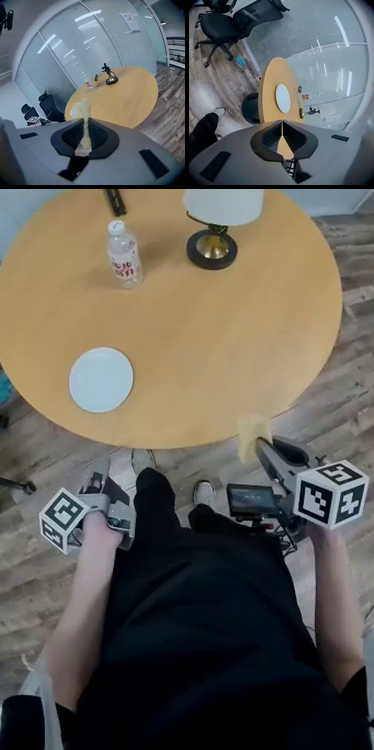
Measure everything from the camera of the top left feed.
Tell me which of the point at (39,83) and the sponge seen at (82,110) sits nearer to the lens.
The sponge seen at (82,110), by the look of it.

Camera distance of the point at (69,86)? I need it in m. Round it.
Somewhere near 1.21 metres.

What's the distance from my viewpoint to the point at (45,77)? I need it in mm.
1035 millimetres from the camera.

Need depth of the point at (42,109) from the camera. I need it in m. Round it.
1.07 metres.

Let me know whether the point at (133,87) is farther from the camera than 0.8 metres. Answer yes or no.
No

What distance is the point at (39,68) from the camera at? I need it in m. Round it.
The camera is 0.91 metres from the point at (39,68).

